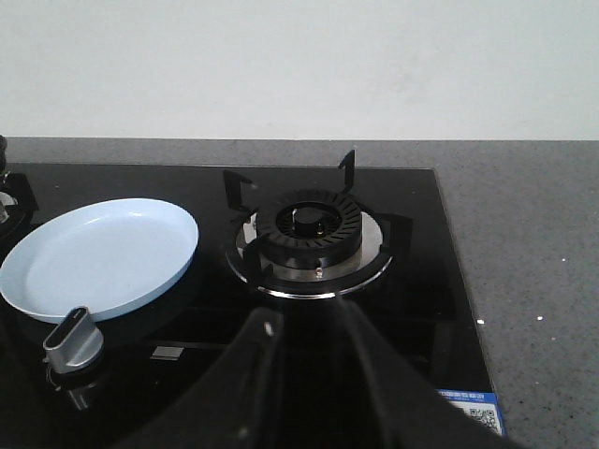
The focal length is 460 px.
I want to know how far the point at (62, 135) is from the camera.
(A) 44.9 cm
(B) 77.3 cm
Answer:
(B)
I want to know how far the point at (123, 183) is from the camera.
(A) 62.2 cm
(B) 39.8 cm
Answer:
(A)
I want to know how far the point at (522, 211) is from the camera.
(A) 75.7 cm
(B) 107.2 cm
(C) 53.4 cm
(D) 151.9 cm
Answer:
(C)
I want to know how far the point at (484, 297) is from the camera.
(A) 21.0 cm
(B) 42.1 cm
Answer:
(B)
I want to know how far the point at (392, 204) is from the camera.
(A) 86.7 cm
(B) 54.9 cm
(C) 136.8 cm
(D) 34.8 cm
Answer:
(B)
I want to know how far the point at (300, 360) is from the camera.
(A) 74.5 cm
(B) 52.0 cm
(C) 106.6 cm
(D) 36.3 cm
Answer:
(D)
